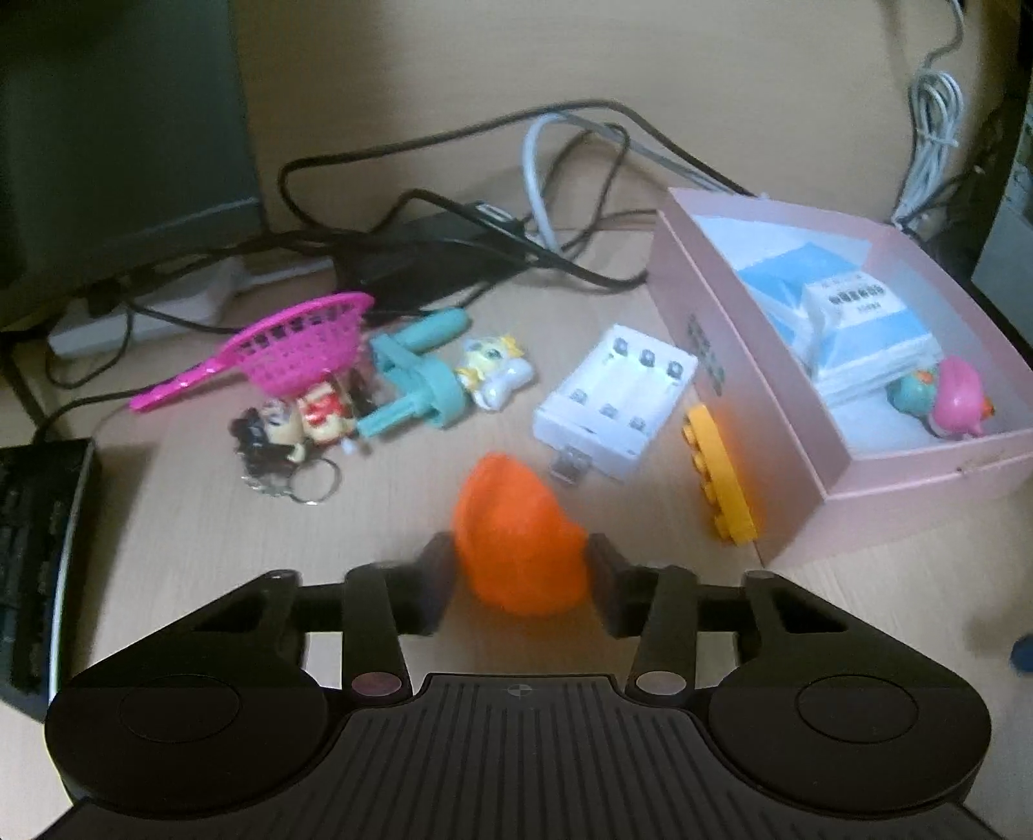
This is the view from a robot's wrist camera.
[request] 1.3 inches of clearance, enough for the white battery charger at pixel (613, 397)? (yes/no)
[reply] No
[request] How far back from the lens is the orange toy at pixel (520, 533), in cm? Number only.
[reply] 14.0
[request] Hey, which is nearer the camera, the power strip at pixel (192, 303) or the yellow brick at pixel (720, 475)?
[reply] yellow brick
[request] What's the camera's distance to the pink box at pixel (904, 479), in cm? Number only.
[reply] 12.0
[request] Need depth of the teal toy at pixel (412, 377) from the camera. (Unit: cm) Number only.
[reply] 20.5
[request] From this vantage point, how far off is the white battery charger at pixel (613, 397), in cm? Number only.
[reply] 20.4
